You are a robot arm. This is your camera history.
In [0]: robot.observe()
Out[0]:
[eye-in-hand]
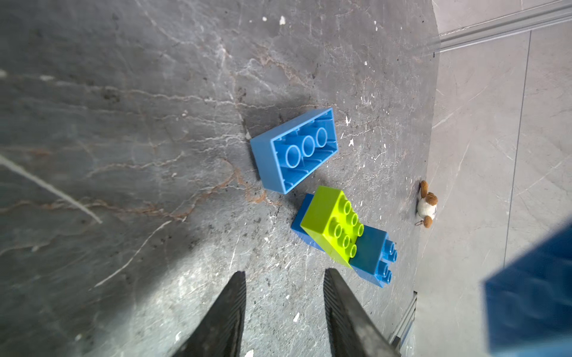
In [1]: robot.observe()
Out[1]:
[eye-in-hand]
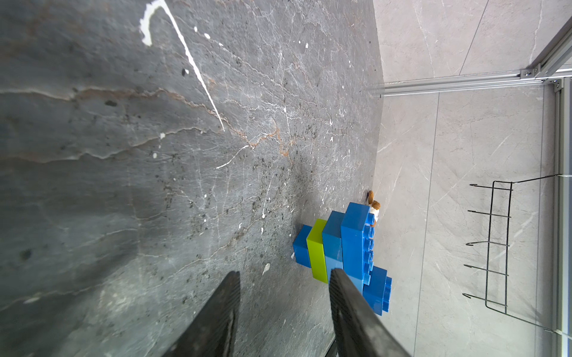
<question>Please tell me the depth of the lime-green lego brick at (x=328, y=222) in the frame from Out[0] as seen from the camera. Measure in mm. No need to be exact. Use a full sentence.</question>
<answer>By my estimate, the lime-green lego brick at (x=328, y=222) in the frame from Out[0] is 126 millimeters from the camera.</answer>
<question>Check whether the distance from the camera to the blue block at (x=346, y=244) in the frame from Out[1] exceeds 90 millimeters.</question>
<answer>yep</answer>
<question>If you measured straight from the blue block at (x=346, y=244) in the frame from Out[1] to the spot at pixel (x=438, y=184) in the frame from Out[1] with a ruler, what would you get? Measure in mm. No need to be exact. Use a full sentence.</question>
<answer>The estimated distance from the spot at pixel (x=438, y=184) in the frame from Out[1] to the blue block at (x=346, y=244) in the frame from Out[1] is 687 millimeters.</answer>
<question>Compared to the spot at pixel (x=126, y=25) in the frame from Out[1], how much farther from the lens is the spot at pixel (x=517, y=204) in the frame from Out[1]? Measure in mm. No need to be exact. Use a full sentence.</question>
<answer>Compared with the spot at pixel (x=126, y=25) in the frame from Out[1], the spot at pixel (x=517, y=204) in the frame from Out[1] is farther from the lens by 499 millimeters.</answer>
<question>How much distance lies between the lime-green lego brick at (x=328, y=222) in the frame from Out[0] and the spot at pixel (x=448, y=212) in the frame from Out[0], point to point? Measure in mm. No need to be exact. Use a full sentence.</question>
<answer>Going straight from the lime-green lego brick at (x=328, y=222) in the frame from Out[0] to the spot at pixel (x=448, y=212) in the frame from Out[0] covers 658 millimeters.</answer>
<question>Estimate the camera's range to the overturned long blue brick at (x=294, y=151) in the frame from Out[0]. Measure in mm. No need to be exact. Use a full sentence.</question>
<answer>The distance from the camera to the overturned long blue brick at (x=294, y=151) in the frame from Out[0] is 123 millimeters.</answer>
